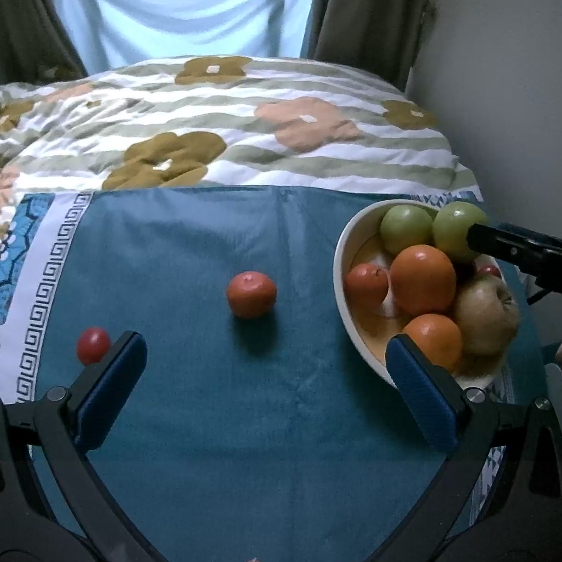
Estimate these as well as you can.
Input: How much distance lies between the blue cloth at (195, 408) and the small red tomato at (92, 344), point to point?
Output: ~9.2 cm
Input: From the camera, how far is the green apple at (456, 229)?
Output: ~19.2 cm
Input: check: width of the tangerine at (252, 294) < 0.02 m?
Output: nope
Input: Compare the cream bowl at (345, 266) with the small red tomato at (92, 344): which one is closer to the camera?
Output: the small red tomato
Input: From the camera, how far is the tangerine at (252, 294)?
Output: ~20.6 cm
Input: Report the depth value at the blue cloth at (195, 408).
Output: ~18.2 cm
